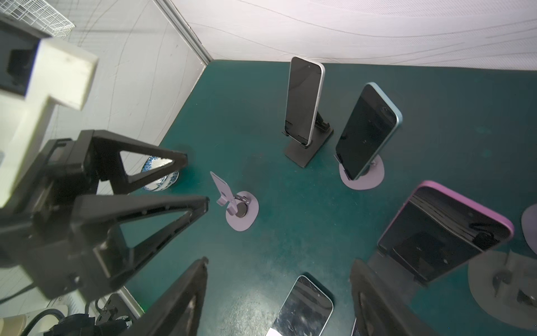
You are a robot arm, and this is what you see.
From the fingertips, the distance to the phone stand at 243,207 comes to 35.7 cm.
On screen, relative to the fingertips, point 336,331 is lower.
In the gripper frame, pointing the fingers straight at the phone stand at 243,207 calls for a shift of 7.6 cm left and 19.8 cm down.
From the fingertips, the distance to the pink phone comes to 19.6 cm.
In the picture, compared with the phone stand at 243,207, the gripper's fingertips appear lower.
